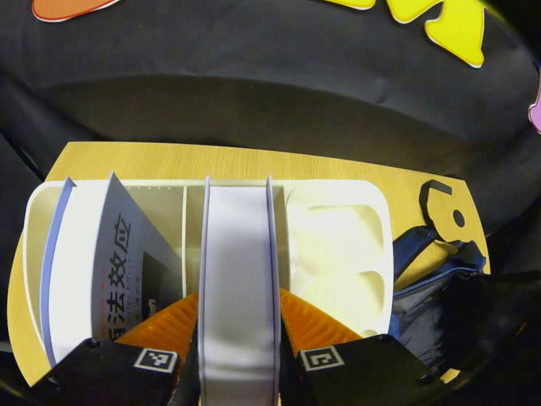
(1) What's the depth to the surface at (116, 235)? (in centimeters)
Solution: 10 cm
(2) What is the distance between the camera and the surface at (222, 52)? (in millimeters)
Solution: 245 mm
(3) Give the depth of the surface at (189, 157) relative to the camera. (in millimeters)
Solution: 402 mm
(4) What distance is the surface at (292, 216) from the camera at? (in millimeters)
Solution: 181 mm
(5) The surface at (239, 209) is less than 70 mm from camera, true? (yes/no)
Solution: no
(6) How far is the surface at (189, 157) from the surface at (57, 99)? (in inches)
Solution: 13 in
